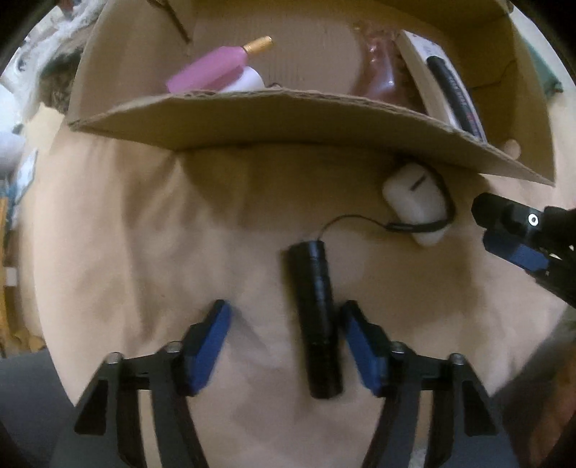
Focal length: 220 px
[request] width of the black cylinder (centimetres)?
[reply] 1.9 cm
